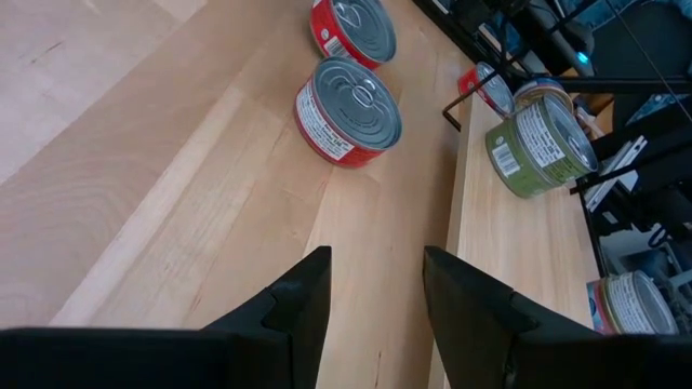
Prompt: Work out which of the lid at (357,103) and the green-labelled tin at (542,155) is closer to the camera.
Response: The lid

Prompt: Q: distance between the red-labelled tin at (351,27) and the lid at (357,103)? A rough figure will do.
Response: 9 centimeters

Prompt: Estimate the green-labelled tin at (542,155)'s real width, not how big it looks in the image. A rough figure will do.
Response: 9 centimeters

